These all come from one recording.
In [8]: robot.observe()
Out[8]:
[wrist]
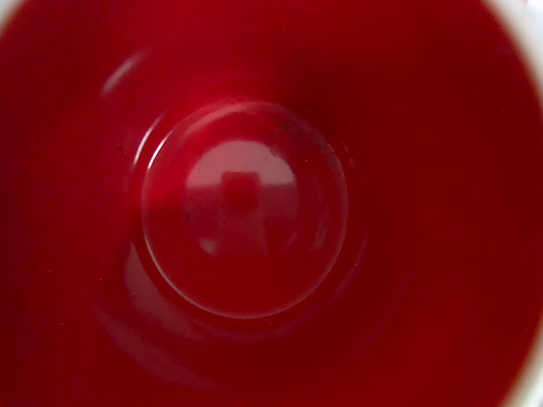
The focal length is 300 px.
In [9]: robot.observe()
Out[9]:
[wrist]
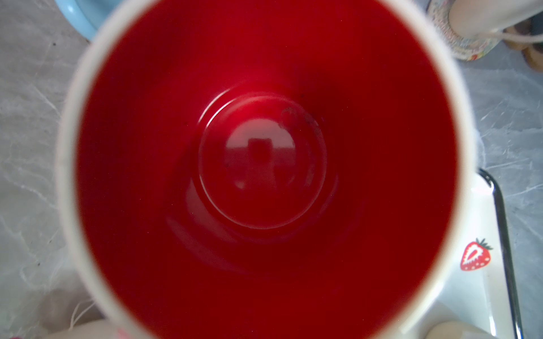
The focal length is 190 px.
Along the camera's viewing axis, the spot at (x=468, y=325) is 21.3cm out.
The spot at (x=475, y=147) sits 25.3cm from the camera.
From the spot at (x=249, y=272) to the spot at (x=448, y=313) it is 30.2cm.
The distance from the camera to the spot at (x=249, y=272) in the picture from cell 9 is 7.9cm.
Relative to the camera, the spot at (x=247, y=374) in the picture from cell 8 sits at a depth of 8.5cm.
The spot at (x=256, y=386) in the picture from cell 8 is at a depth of 8.3cm.
